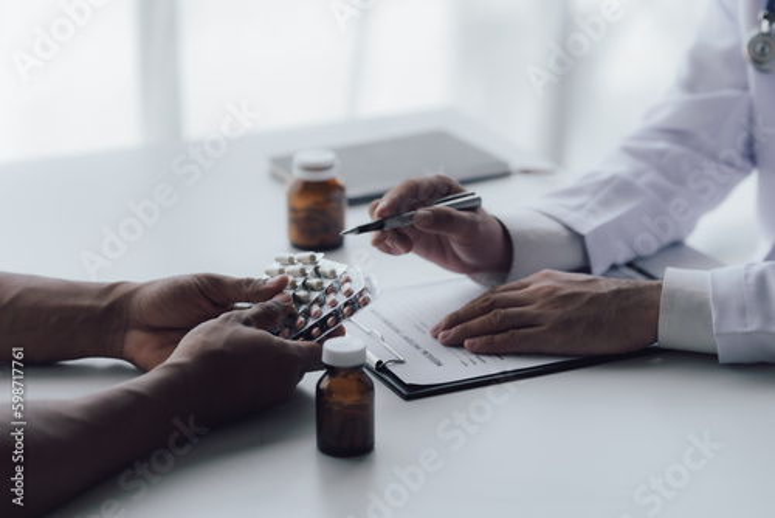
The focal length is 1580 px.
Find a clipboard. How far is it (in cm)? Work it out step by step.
Pixel: (512, 365)
Endpoints: (366, 365), (716, 265)
Size in the image = √((716 - 366)² + (365 - 265)²) = 364 px
Real size ≈ 29.3 cm
Distance from the camera = focal length · real size / size in the image = 1580 · 29.3 / 364 = 127.2 cm
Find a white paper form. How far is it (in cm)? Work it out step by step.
Pixel: (419, 341)
Endpoints: (360, 312), (566, 359)
Size in the image = √((566 - 360)² + (359 - 312)²) = 211 px
Real size ≈ 17.5 cm
Distance from the camera = focal length · real size / size in the image = 1580 · 17.5 / 211 = 131.0 cm
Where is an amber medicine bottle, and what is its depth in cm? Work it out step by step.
Pixel: (344, 400)
Endpoints: (344, 337), (346, 456)
Size in the image = √((346 - 344)² + (456 - 337)²) = 119 px
Real size ≈ 8.5 cm
Distance from the camera = focal length · real size / size in the image = 1580 · 8.5 / 119 = 112.9 cm
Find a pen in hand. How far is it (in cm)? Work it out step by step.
Pixel: (408, 216)
Endpoints: (343, 234), (479, 197)
Size in the image = √((479 - 343)² + (234 - 197)²) = 141 px
Real size ≈ 12.4 cm
Distance from the camera = focal length · real size / size in the image = 1580 · 12.4 / 141 = 139.0 cm
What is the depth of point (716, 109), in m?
1.542
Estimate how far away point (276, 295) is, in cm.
122.5
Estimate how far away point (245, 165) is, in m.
1.712
